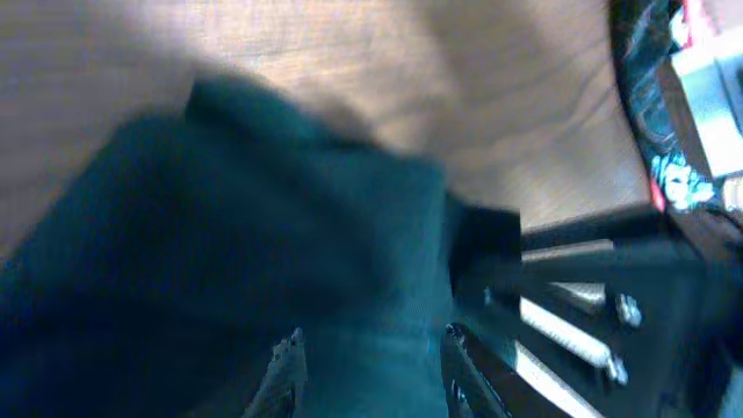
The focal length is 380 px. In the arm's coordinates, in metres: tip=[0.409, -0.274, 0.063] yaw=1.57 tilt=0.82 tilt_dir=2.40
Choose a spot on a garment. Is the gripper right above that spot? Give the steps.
Garment: pixel (257, 256)
Spot straight below the gripper: (275, 310)
Gap right in the image ≈ -0.007 m
Gap up in the image ≈ 0.022 m
Image right, in the arm's axes = (cos(yaw), sin(yaw)) = (cos(1.57), sin(1.57)) = (0.001, 1.000)
Image up, in the arm's axes = (-sin(yaw), cos(yaw)) = (-1.000, 0.001)
Move = gap right · image right + gap up · image up = -0.007 · (0.001, 1.000) + 0.022 · (-1.000, 0.001) = (-0.022, -0.007) m
Target = tip + move = (0.409, -0.274) + (-0.022, -0.007) = (0.387, -0.281) m
Distance to move = √((-0.022)² + (-0.007)²) = 0.023 m
Lined up (within 0.02 m)? 0.023 ≥ 0.02, so no
